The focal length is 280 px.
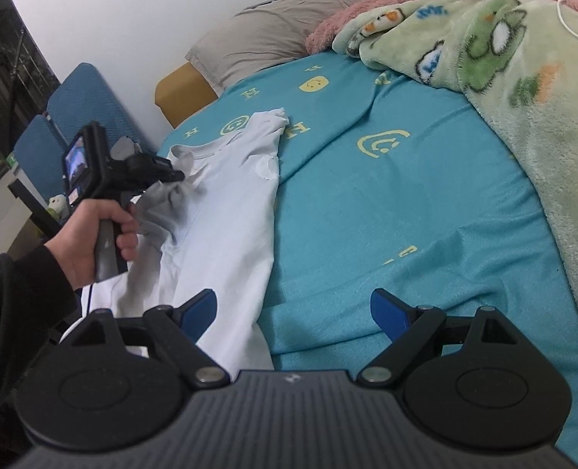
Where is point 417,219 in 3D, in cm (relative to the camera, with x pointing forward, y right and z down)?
(24.4, 11.8, -1.4)

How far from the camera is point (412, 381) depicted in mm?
52

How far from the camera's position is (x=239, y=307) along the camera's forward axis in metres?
0.21

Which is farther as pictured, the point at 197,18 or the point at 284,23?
the point at 197,18

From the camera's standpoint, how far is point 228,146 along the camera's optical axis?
0.47 m

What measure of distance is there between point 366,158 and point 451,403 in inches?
12.94

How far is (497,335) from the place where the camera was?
0.07 meters

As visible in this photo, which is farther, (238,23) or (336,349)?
(238,23)

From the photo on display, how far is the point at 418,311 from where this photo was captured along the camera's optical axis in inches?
3.66

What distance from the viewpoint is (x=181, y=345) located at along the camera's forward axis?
0.07 meters

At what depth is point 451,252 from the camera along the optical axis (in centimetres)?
20.2

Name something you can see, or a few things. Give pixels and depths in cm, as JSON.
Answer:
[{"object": "grey pillow", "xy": [259, 38], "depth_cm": 77.6}, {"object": "pale T-shirt", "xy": [228, 217], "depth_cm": 30.9}, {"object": "green fleece blanket", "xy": [499, 84], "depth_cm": 22.2}, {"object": "teal bedsheet", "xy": [404, 217], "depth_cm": 25.3}]

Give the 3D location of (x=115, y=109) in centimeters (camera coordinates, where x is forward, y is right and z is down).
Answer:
(103.7, -80.0, -56.8)

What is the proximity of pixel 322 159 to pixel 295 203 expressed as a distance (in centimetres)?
8.7

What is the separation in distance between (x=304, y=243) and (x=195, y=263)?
0.11 m

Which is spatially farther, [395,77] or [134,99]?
[134,99]

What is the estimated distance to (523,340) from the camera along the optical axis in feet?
0.19

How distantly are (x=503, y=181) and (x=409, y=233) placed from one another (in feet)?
0.37
